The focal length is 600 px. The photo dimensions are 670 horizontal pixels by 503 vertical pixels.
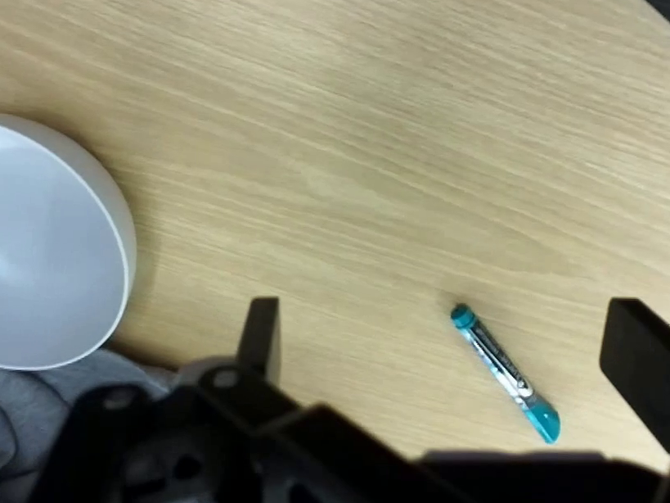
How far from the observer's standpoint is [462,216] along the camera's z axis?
1.293 feet

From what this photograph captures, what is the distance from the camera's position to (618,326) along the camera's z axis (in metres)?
0.15

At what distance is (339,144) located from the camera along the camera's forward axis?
37.6 cm

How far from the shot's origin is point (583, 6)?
32.8cm

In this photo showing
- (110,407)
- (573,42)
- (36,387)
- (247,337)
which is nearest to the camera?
(110,407)

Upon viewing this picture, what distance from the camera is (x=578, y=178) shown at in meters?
0.38

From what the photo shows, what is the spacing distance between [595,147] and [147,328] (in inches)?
13.19

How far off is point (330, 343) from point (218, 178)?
149mm

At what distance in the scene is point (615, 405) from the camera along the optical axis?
1.502ft

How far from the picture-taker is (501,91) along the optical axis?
354 mm

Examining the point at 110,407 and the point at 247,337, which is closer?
the point at 110,407

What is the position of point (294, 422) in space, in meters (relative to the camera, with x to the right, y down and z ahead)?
(-0.006, 0.027, 0.095)

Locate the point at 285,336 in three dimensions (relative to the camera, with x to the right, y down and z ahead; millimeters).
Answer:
(-37, 63, 448)

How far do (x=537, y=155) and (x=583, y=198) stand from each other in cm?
4.3

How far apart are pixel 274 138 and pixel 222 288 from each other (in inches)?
4.74

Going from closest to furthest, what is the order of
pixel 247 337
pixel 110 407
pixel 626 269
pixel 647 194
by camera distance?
pixel 110 407 < pixel 247 337 < pixel 647 194 < pixel 626 269

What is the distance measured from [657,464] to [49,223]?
0.50 metres

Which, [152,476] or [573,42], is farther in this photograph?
[573,42]

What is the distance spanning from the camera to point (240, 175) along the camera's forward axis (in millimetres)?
392

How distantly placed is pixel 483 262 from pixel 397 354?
97mm

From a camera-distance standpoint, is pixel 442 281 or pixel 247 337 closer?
pixel 247 337

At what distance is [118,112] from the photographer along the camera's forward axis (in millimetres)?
377

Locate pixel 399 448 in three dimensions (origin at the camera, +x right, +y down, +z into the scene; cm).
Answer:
(5.3, 16.2, 49.3)
